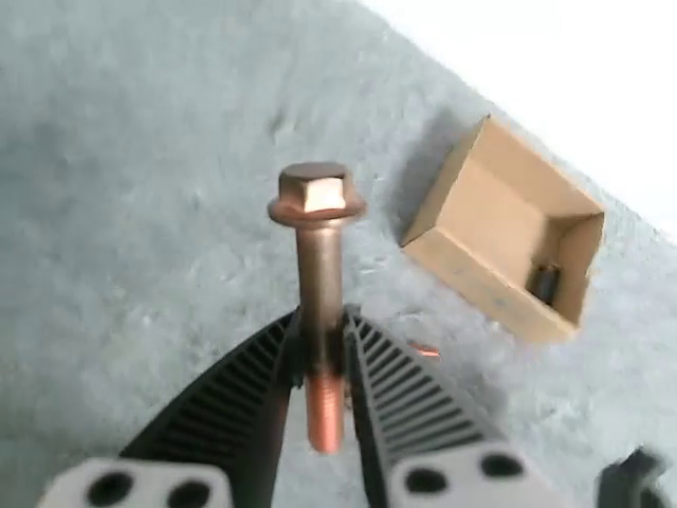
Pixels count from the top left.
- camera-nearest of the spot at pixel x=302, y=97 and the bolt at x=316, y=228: The bolt at x=316, y=228.
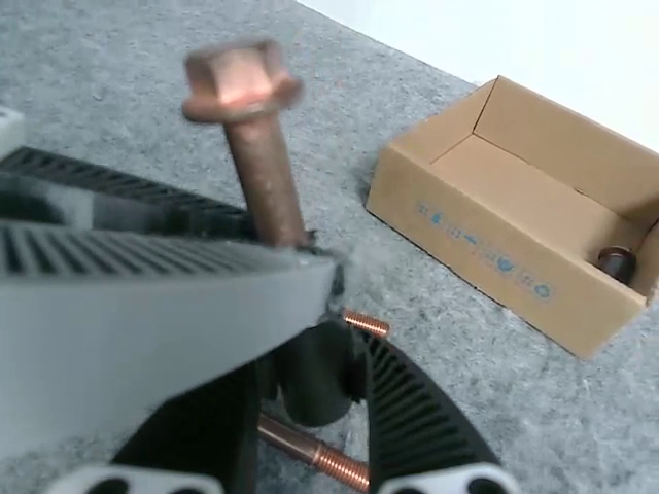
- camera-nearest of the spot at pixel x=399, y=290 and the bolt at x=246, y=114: The bolt at x=246, y=114.
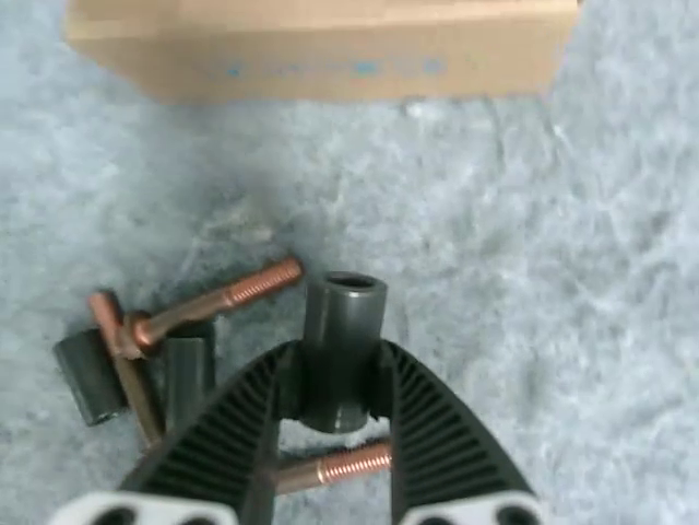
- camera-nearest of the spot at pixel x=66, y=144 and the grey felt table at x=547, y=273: The grey felt table at x=547, y=273.
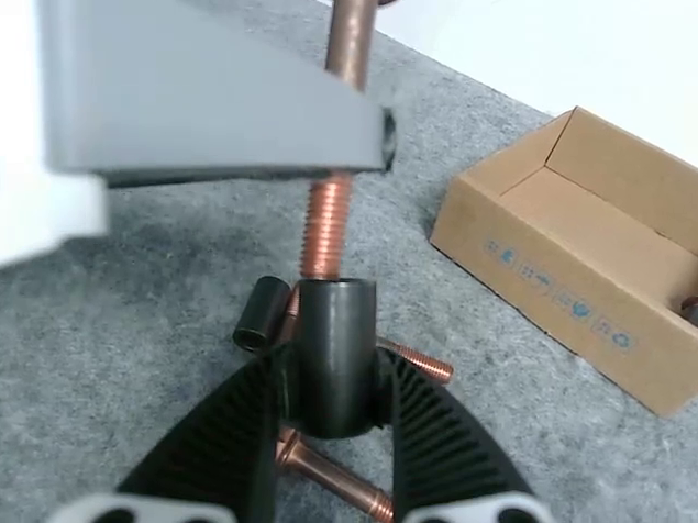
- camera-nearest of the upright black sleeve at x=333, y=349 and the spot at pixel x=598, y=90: The upright black sleeve at x=333, y=349.
